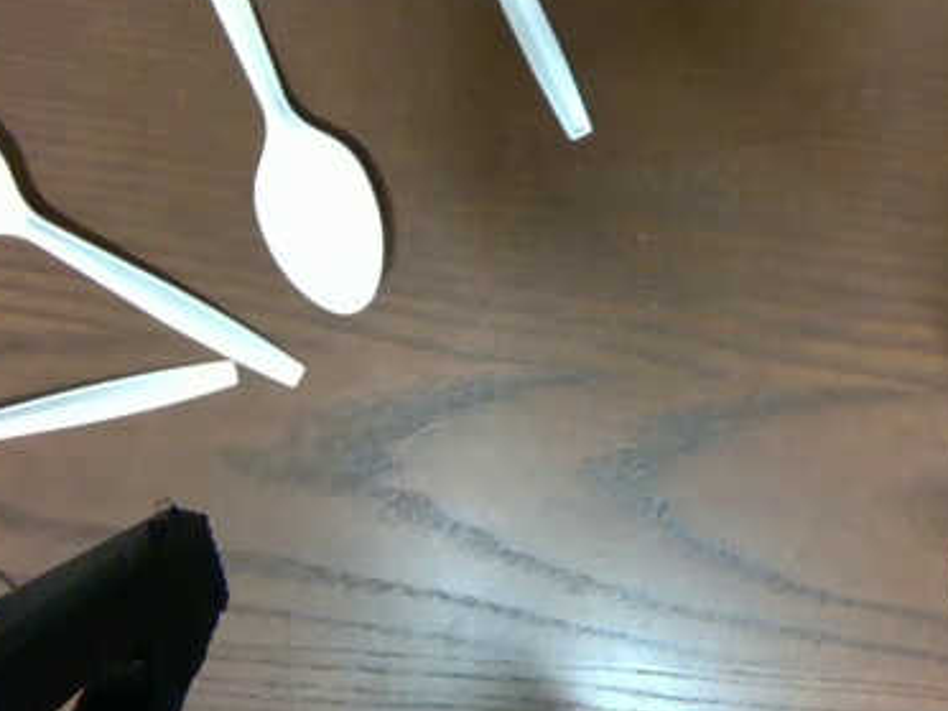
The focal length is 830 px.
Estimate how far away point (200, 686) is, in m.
0.275
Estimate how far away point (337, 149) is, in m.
0.274
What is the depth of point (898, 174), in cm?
28.2
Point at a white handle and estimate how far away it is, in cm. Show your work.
Position in the image: (136, 286)
Edge pixels: (25, 224), (299, 376)
Apparent size = sqrt((299 - 25)**2 + (376 - 224)**2) = 313 px
Physical size ~ 10.3 cm
Distance from the camera = focal length * physical size / apparent size = 830 * 10.3 / 313 = 27.3 cm
